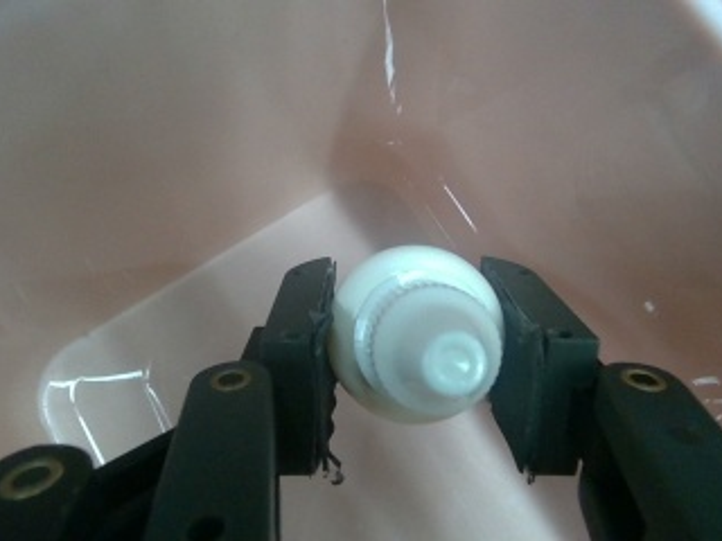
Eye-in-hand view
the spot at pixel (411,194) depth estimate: 0.170 m
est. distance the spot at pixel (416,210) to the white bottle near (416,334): 0.100 m
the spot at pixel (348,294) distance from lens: 0.085 m
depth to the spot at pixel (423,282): 0.080 m
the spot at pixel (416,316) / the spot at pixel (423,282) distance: 0.007 m
